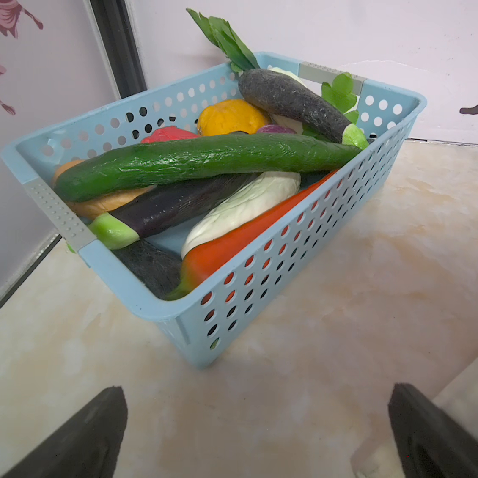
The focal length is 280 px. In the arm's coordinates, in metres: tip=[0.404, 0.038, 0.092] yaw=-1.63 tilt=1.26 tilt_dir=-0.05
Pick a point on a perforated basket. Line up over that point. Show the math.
Perforated basket: at (201, 321)
Going straight down, the gripper lands at: (256, 461)
Offset right in the image ≈ -0.026 m
Offset up in the image ≈ 0.045 m
Image right, in the arm's axes = (cos(yaw), sin(yaw)) = (cos(-1.63), sin(-1.63)) = (-0.059, -0.998)
Image up, in the arm's axes = (-sin(yaw), cos(yaw)) = (0.998, -0.059)
Move = offset right · image right + offset up · image up = -0.026 · (-0.059, -0.998) + 0.045 · (0.998, -0.059) = (0.046, 0.023) m
New position = tip + move = (0.404, 0.038) + (0.046, 0.023) = (0.450, 0.061) m
Distance to move = √(0.046² + 0.023²) = 0.051 m
Lined up to begin with (within 0.02 m)? 0.051 ≥ 0.02, so no
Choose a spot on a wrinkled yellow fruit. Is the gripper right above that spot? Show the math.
Wrinkled yellow fruit: at (232, 115)
Going straight down, the gripper lands at: (256, 461)
Offset right in the image ≈ -0.021 m
Offset up in the image ≈ 0.270 m
Image right, in the arm's axes = (cos(yaw), sin(yaw)) = (cos(-1.63), sin(-1.63)) = (-0.059, -0.998)
Image up, in the arm's axes = (-sin(yaw), cos(yaw)) = (0.998, -0.059)
Move = offset right · image right + offset up · image up = -0.021 · (-0.059, -0.998) + 0.270 · (0.998, -0.059) = (0.271, 0.005) m
New position = tip + move = (0.404, 0.038) + (0.271, 0.005) = (0.675, 0.043) m
Distance to move = √(0.271² + 0.005²) = 0.271 m
Lined up (within 0.02 m)? 0.271 ≥ 0.02, so no
